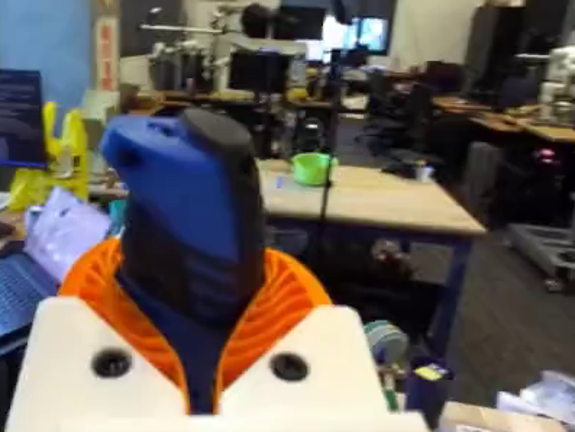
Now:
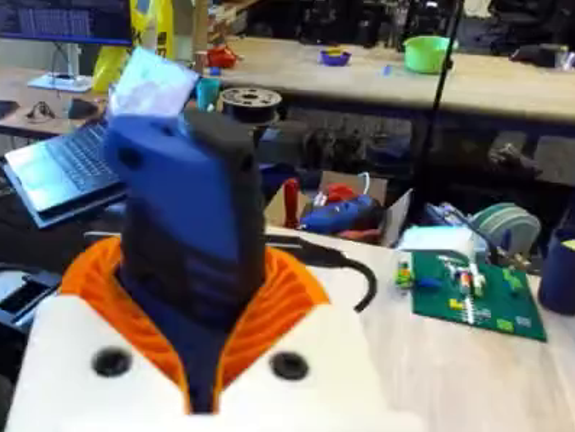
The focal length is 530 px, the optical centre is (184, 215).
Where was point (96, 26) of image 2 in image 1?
[12, 151]
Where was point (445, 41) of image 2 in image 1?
[325, 157]
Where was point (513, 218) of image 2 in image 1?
[387, 334]
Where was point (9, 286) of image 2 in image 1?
out of view
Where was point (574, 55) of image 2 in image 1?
[429, 169]
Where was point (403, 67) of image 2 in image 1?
[292, 179]
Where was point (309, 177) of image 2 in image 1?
hidden
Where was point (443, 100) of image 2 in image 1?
[328, 212]
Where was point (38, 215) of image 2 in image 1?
out of view
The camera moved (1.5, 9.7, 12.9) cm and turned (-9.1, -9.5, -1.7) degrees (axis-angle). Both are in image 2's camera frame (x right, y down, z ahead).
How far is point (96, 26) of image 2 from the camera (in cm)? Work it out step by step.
In image 1: (12, 151)
Lens distortion: small
With the camera's turn undone = (12, 151) rotated by (9.1, 9.5, 1.7) degrees = (104, 63)
Disparity in y = 63 - 26 = 37 px
Pixels from centre = 63 - 215 = -152 px
Depth = (focal length × move down - pixels from centre × move ahead) / disparity = (530 × 9.7 - (-152) × 12.9) / 37 = (5141 - (-1960.8)) / 37 = 7101.8 / 37 = 191.9 cm
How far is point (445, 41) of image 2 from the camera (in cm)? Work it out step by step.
In image 1: (325, 157)
Lens distortion: small
With the camera's turn undone = (325, 157) rotated by (9.1, 9.5, 1.7) degrees = (434, 69)
Disparity in y = 69 - 41 = 28 px
Pixels from centre = 69 - 215 = -146 px
Depth = (focal length × move down - pixels from centre × move ahead) / disparity = (530 × 9.7 - (-146) × 12.9) / 28 = (5141 - (-1883.4)) / 28 = 7024.4 / 28 = 250.9 cm
